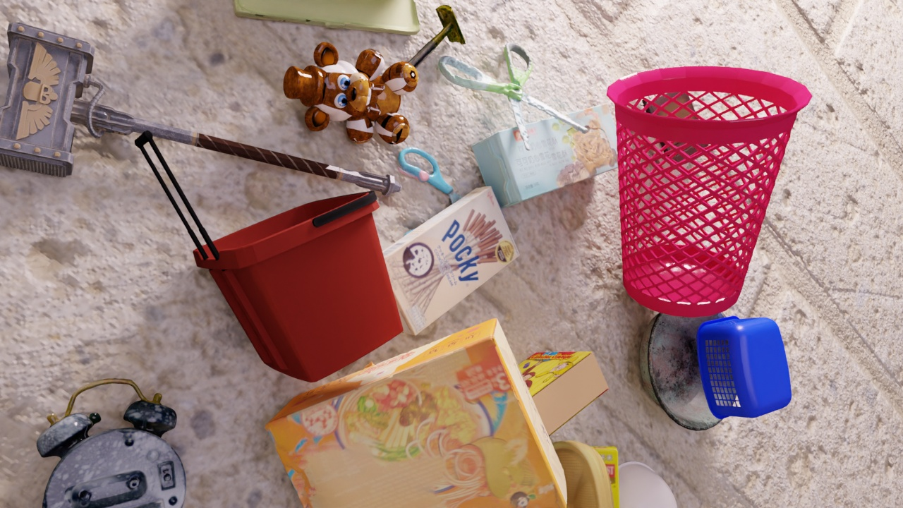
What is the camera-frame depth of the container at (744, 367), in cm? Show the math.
Edge pixels: (744, 318), (744, 417)
True span across the line of sight ~ 11.5 cm
Span in pixels = 417 - 318 = 99 px
Focal length ~ 650 px
Distance = focal length * true span / span in pixels = 650 * 11.5 / 99 = 75.5 cm
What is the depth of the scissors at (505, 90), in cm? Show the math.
Edge pixels: (439, 60), (588, 130)
True span across the line of sight ~ 17.2 cm
Span in pixels = sqrt((588 - 439)**2 + (130 - 60)**2) = 165 px
Distance = focal length * true span / span in pixels = 650 * 17.2 / 165 = 67.8 cm
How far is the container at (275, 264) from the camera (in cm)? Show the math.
Edge pixels: (149, 131), (270, 367)
True span across the line of sight ~ 20.4 cm
Span in pixels = sqrt((270 - 149)**2 + (367 - 131)**2) = 265 px
Distance = focal length * true span / span in pixels = 650 * 20.4 / 265 = 50.0 cm
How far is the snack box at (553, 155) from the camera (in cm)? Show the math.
Edge pixels: (481, 176), (615, 130)
True span across the line of sight ~ 15.5 cm
Span in pixels = sqrt((615 - 481)**2 + (176 - 130)**2) = 142 px
Distance = focal length * true span / span in pixels = 650 * 15.5 / 142 = 71.0 cm
